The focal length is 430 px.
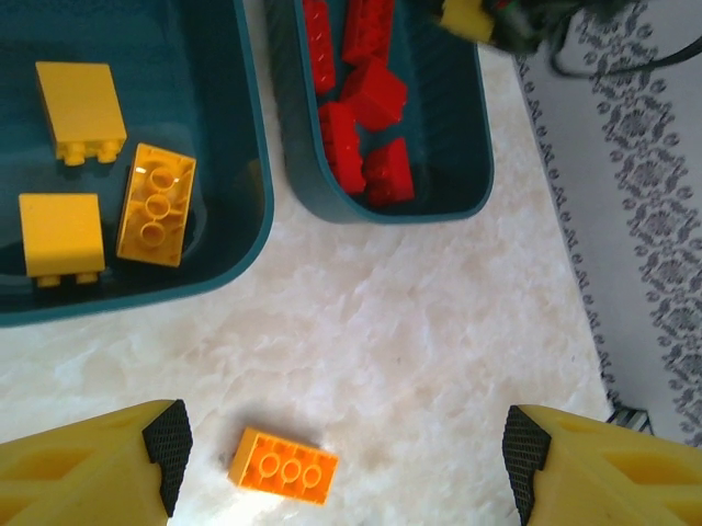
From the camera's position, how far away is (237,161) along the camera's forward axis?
0.248 metres

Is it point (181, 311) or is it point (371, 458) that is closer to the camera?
point (181, 311)

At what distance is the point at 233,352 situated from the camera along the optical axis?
27.8 cm

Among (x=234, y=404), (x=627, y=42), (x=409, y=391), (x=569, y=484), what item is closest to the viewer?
(x=569, y=484)

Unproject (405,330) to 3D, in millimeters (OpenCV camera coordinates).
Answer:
(51, 53, 359)

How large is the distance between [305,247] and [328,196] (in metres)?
0.060

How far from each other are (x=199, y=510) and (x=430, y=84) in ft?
1.195

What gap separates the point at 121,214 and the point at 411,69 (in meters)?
0.277

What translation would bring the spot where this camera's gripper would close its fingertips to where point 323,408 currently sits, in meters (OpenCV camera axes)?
(-0.016, 0.067, 0.215)

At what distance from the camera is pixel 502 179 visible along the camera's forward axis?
45.4cm

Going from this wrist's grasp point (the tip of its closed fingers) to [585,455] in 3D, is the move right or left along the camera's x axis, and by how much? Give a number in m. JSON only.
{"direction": "right", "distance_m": 0.037}

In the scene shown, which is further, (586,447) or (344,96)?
(344,96)

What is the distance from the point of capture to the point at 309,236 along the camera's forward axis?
31.8 centimetres

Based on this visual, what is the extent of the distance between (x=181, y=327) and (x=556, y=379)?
403mm

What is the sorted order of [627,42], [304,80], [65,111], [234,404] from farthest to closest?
1. [627,42]
2. [234,404]
3. [304,80]
4. [65,111]

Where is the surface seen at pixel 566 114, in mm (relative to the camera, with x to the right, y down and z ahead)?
(282, -192, 540)

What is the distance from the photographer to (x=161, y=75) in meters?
0.266

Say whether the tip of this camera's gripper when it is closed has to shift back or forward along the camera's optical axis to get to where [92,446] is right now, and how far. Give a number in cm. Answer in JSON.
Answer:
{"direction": "back", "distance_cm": 2.4}

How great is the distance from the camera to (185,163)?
0.820ft

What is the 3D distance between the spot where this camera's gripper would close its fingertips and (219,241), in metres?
0.189

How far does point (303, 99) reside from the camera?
25.6cm

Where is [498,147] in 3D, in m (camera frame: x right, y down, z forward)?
(0.164, -0.127, 0.456)

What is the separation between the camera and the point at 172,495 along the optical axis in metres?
0.087

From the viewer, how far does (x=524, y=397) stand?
0.437 meters

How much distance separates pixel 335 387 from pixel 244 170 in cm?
16.8

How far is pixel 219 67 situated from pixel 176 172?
0.067 meters

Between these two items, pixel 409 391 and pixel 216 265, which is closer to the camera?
pixel 216 265
